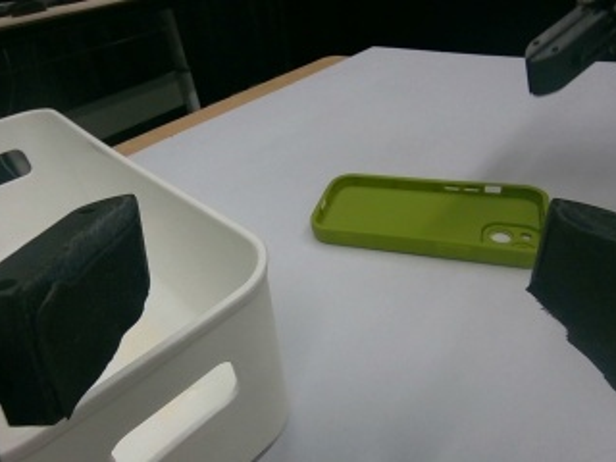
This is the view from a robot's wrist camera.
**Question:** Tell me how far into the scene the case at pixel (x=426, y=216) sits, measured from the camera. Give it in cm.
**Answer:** approx. 29.7 cm

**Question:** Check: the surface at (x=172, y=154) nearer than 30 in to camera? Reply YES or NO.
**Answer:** YES

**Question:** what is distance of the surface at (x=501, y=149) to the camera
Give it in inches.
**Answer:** approx. 14.6 in

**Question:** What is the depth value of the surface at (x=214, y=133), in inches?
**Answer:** approx. 18.9 in

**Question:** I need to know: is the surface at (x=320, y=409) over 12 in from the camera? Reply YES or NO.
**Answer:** NO

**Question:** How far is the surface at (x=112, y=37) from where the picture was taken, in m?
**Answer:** approx. 1.768 m

